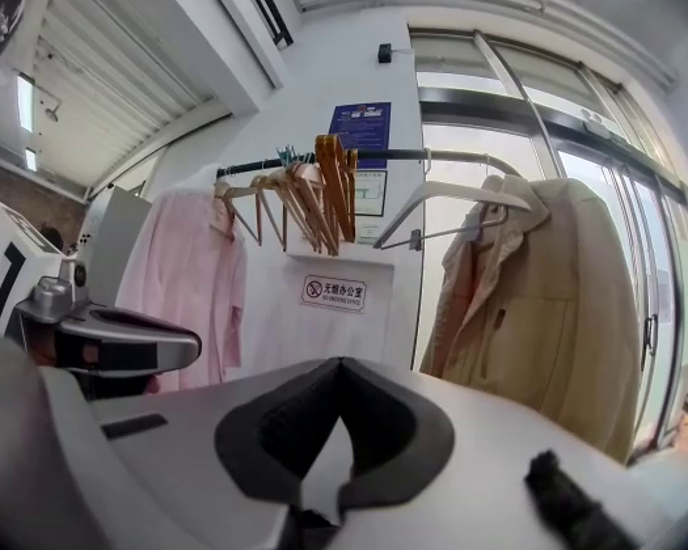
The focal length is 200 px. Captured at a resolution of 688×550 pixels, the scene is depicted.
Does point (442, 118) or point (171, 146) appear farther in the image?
point (171, 146)

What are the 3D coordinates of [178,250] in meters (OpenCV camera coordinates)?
(-0.374, -0.050, 0.368)

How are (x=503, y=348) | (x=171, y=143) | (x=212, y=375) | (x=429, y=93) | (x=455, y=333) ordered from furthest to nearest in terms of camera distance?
(x=171, y=143), (x=429, y=93), (x=212, y=375), (x=455, y=333), (x=503, y=348)

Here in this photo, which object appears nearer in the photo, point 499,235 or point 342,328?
point 499,235

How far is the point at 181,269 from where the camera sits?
383 mm

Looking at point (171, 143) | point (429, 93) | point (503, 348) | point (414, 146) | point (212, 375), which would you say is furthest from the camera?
point (171, 143)

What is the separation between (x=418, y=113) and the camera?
2.528 ft

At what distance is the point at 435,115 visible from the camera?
112.3 centimetres

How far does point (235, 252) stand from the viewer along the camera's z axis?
25.47 inches

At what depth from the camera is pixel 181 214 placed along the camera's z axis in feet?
1.169

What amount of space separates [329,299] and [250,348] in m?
0.420

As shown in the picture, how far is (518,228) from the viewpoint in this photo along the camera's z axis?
0.239 m

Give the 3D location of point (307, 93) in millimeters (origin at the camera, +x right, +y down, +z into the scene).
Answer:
(-238, -1189, 993)

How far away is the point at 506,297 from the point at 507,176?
0.219 meters

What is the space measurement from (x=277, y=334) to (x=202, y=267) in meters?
0.418

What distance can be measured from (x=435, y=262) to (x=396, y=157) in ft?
2.061

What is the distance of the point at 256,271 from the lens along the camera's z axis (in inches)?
33.46

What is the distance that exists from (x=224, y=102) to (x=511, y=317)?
1.916 meters

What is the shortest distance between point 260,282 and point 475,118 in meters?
1.786

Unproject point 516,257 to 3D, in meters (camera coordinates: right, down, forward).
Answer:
(0.258, -0.023, 0.241)

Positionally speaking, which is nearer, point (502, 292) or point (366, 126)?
point (502, 292)

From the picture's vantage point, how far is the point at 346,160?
1.410 ft

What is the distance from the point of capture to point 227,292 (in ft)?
2.087
